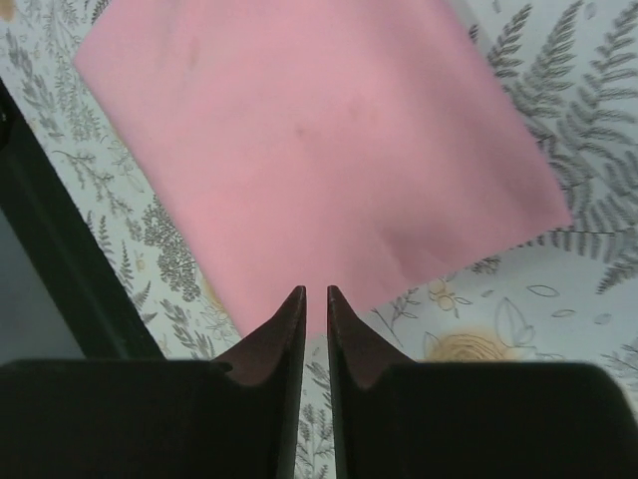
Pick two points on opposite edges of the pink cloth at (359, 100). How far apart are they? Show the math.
Real size ≈ 18.5 cm
Edge pixels: (171, 217), (465, 35)
Apparent size = sqrt((465 - 171)^2 + (217 - 35)^2) = 346 px
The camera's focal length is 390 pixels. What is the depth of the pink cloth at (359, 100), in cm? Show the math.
Distance from the camera = focal length * real size / apparent size = 390 * 18.5 / 346 = 20.9 cm
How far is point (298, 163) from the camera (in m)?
0.203
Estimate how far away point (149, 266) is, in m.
0.322
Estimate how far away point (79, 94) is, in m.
0.314
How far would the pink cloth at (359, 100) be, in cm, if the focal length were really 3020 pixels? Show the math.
Distance from the camera = focal length * real size / apparent size = 3020 * 18.5 / 346 = 161.5 cm
